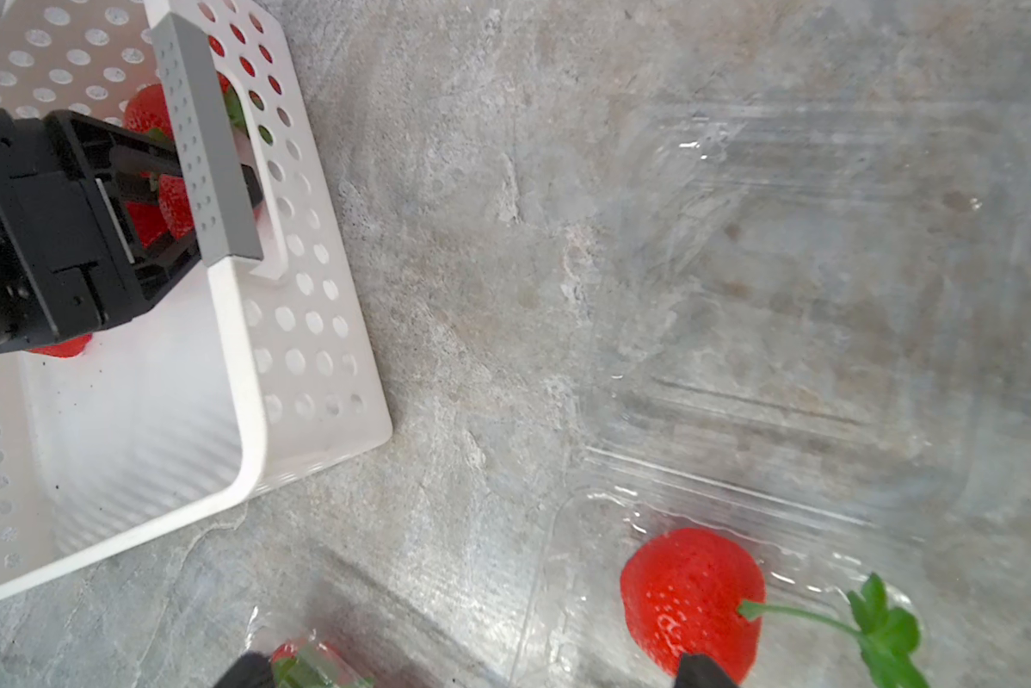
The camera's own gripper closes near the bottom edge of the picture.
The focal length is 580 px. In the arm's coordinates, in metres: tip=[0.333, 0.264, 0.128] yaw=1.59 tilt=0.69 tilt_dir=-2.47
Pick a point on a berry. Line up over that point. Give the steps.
Berry: pixel (689, 575)
Going straight down, the gripper lands at: (639, 535)
Gap right in the picture ~ 0.020 m
Gap up in the picture ~ -0.003 m
Picture right, in the arm's axes = (cos(yaw), sin(yaw)) = (cos(1.59), sin(1.59)) = (-0.019, 1.000)
Picture up, in the arm's axes = (-sin(yaw), cos(yaw)) = (-1.000, -0.019)
Move = gap right * picture right + gap up * picture up = 0.020 * (-0.019, 1.000) + (-0.003) * (-1.000, -0.019) = (0.003, 0.020) m
New position = tip + move = (0.333, 0.264) + (0.003, 0.020) = (0.336, 0.284) m
Distance to move = sqrt(0.003**2 + 0.020**2) = 0.02022 m
Lined up before the move (within 0.02 m)? 0.02022 >= 0.02, so no
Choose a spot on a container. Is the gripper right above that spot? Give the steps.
Container: pixel (844, 403)
Going straight down, the gripper lands at: (639, 535)
Gap right in the picture ~ 0.062 m
Gap up in the picture ~ 0.043 m
Picture right, in the arm's axes = (cos(yaw), sin(yaw)) = (cos(1.59), sin(1.59)) = (-0.019, 1.000)
Picture up, in the arm's axes = (-sin(yaw), cos(yaw)) = (-1.000, -0.019)
Move = gap right * picture right + gap up * picture up = 0.062 * (-0.019, 1.000) + 0.043 * (-1.000, -0.019) = (-0.044, 0.061) m
New position = tip + move = (0.333, 0.264) + (-0.044, 0.061) = (0.289, 0.325) m
Distance to move = sqrt((-0.044)**2 + 0.061**2) = 0.075 m
Lined up (within 0.02 m)? 0.075 >= 0.02, so no
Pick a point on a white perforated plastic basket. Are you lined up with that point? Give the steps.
White perforated plastic basket: pixel (82, 453)
Going straight down, the gripper lands at: (639, 535)
Gap right in the picture ~ -0.325 m
Gap up in the picture ~ 0.011 m
Picture right, in the arm's axes = (cos(yaw), sin(yaw)) = (cos(1.59), sin(1.59)) = (-0.019, 1.000)
Picture up, in the arm's axes = (-sin(yaw), cos(yaw)) = (-1.000, -0.019)
Move = gap right * picture right + gap up * picture up = -0.325 * (-0.019, 1.000) + 0.011 * (-1.000, -0.019) = (-0.005, -0.325) m
New position = tip + move = (0.333, 0.264) + (-0.005, -0.325) = (0.328, -0.061) m
Distance to move = sqrt((-0.005)**2 + (-0.325)**2) = 0.325 m
Lined up (within 0.02 m)? 0.325 >= 0.02, so no
